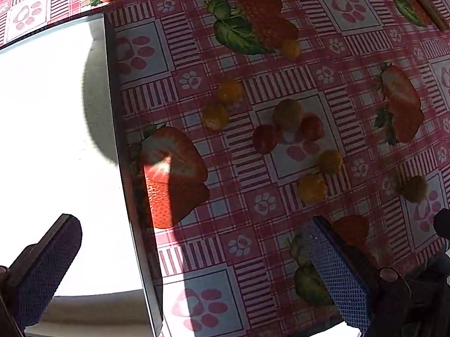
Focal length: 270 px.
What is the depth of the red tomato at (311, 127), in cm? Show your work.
True size ≈ 2.3 cm
Opposite edges: (307, 113), (316, 140)
Apparent size = √((316 - 307)² + (140 - 113)²) = 28 px
Distance = focal length · true size / apparent size = 270 · 2.3 / 28 = 22.2 cm
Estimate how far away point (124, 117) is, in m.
0.230
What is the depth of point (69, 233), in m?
0.093
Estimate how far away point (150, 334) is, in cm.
16.8
